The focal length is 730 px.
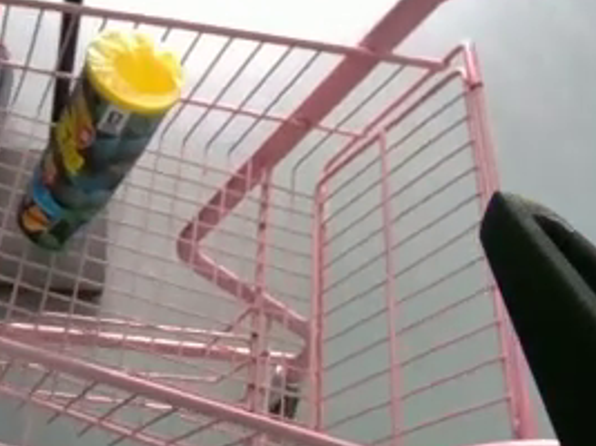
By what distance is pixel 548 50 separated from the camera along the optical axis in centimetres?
228.8

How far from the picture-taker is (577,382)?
0.105 m

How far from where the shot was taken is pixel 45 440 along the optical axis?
108.0 cm

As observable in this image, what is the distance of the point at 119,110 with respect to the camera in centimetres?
46.1

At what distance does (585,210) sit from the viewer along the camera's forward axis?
1.978 metres

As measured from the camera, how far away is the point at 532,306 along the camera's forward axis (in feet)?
0.382
